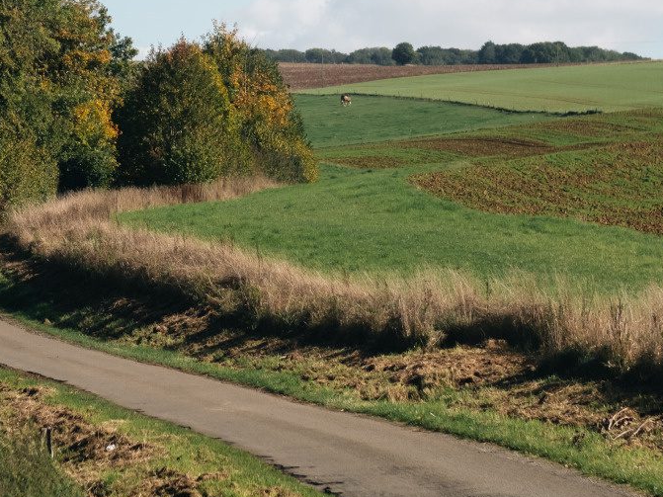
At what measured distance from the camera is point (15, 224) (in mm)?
44621

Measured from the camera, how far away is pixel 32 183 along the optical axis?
62.1 metres

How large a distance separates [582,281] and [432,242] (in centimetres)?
909

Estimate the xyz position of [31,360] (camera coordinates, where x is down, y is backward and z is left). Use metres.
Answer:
(2.43, -25.71, 6.49)

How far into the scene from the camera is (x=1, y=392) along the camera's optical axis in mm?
21957

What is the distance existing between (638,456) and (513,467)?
1424 mm

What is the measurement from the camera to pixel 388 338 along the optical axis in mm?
22351

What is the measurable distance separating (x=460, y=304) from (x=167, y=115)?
121ft

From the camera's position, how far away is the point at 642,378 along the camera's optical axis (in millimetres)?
17405

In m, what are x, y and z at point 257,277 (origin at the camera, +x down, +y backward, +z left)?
(0.62, -26.49, 1.64)

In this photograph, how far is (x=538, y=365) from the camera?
62.7 ft

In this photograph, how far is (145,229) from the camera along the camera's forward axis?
1463 inches

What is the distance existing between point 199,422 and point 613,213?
2861 cm

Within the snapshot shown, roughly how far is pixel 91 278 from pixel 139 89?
82.4 feet

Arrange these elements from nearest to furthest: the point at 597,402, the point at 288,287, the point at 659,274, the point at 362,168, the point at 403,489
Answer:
1. the point at 403,489
2. the point at 597,402
3. the point at 288,287
4. the point at 659,274
5. the point at 362,168

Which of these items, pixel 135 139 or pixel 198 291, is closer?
pixel 198 291

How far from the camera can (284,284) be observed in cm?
2561

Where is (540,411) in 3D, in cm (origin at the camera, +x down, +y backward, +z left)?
(222, -1725, -284)

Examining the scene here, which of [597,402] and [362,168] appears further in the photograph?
[362,168]

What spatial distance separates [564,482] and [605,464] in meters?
0.79

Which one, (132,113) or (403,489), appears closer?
(403,489)

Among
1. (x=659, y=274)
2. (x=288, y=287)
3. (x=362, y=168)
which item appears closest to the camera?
(x=288, y=287)

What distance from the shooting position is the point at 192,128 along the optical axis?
57.0 m
